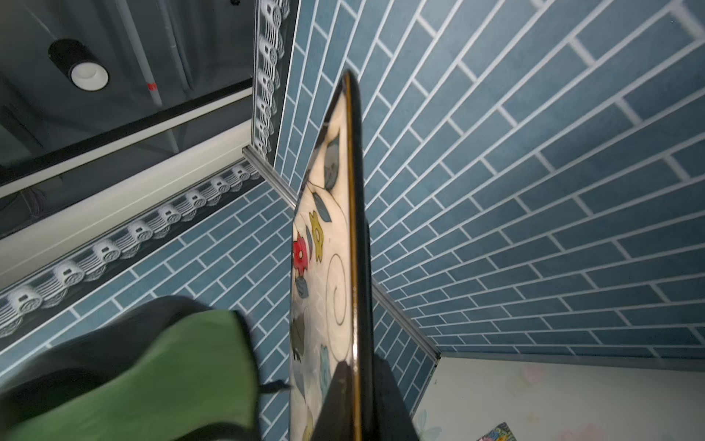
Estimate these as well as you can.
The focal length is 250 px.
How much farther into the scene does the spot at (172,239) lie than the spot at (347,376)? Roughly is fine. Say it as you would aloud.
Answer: Twenty-three inches.
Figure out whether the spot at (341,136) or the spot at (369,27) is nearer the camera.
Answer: The spot at (341,136).
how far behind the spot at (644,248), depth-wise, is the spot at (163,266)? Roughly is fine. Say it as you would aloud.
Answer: Twelve inches.
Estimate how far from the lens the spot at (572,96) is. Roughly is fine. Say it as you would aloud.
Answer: Twelve inches.
